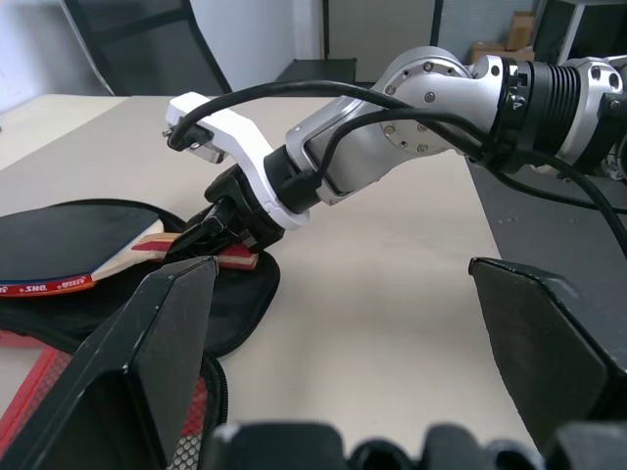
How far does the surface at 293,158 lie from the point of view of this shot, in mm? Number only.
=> 238
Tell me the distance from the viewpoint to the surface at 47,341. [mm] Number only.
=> 240
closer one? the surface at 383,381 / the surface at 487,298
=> surface at 487,298
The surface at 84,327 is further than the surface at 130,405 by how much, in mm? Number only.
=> 192
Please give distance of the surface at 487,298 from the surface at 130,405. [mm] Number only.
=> 82
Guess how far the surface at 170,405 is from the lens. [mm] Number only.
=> 70
